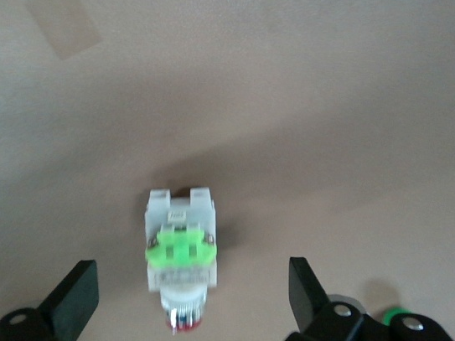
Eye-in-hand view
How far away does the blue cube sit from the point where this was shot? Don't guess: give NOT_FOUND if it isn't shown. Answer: NOT_FOUND
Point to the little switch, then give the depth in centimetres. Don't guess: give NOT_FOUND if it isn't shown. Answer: (180, 261), 17.1 centimeters
